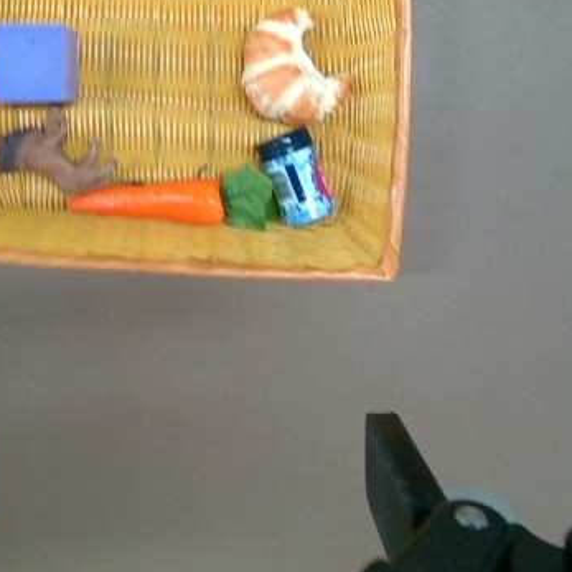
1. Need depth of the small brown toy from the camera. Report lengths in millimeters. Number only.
557
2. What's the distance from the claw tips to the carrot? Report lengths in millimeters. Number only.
394
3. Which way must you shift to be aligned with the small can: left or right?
right
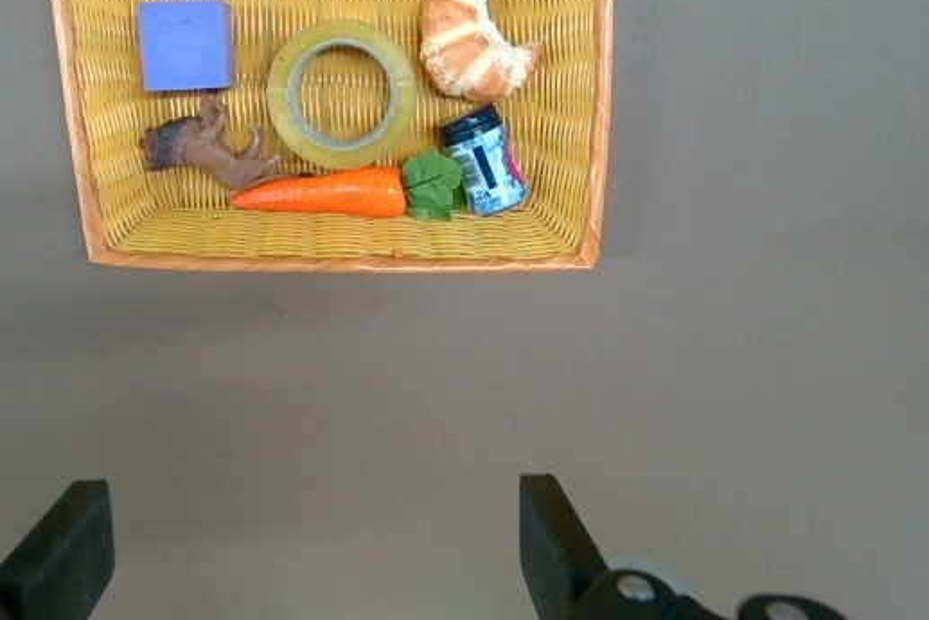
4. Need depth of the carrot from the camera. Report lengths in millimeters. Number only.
550
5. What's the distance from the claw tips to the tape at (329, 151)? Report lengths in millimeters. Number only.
395
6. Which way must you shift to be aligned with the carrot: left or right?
right
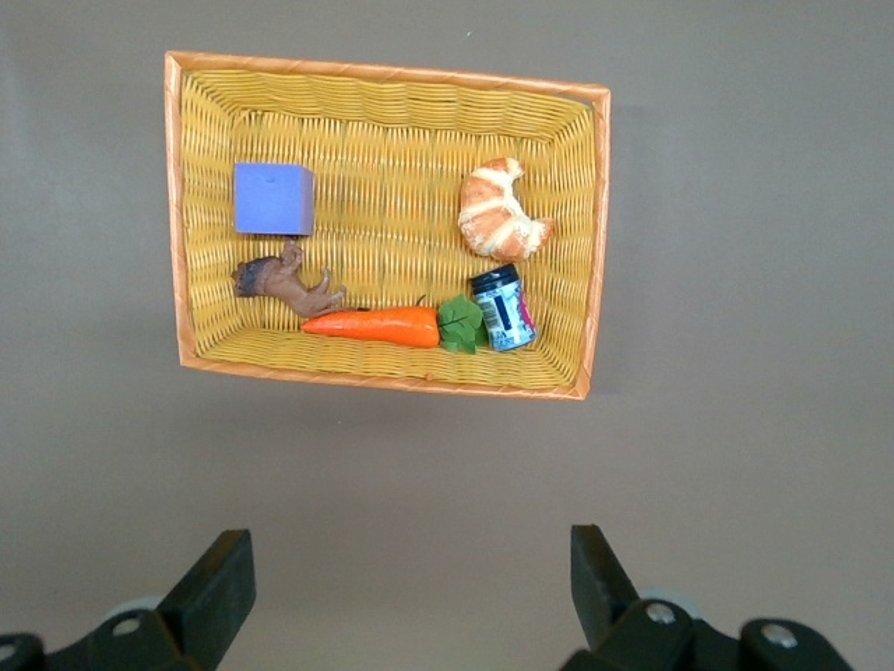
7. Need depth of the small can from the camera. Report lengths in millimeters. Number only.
517
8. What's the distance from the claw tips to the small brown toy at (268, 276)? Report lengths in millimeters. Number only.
422
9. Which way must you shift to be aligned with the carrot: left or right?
left
